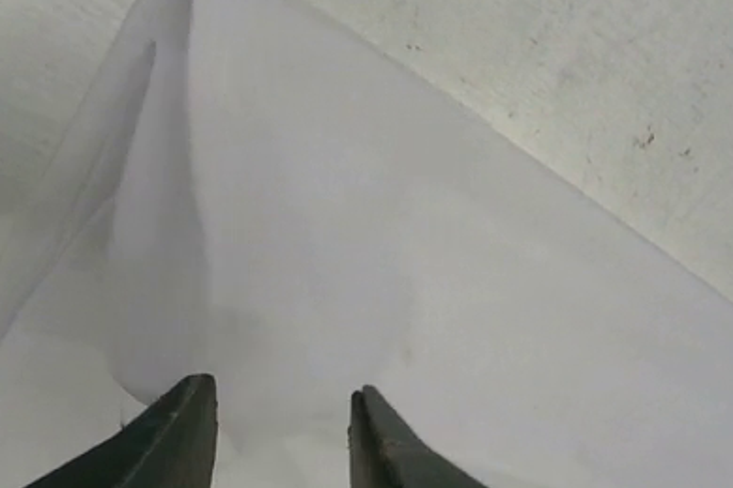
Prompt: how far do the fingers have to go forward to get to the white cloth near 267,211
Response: 104 millimetres

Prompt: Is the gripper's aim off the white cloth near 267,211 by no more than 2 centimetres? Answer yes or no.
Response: no

